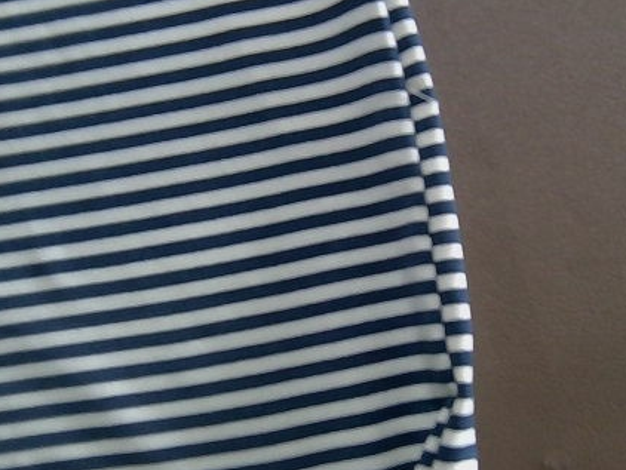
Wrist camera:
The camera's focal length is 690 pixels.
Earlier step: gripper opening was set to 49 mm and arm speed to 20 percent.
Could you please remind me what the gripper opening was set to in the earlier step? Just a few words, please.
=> It was 49 mm.
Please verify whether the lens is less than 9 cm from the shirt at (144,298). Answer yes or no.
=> No
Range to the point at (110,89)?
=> About 17.7 cm
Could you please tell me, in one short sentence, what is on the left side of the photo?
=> It is a piece of striped fabric, likely a garment.
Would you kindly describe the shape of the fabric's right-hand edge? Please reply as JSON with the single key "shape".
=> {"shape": "gently curved"}
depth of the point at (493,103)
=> About 15.9 cm
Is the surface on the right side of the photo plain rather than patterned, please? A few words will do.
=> Yes, it is plain.
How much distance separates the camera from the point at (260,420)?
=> About 15.4 cm
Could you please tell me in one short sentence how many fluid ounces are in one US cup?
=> There are 8 US fluid ounces in one US cup.
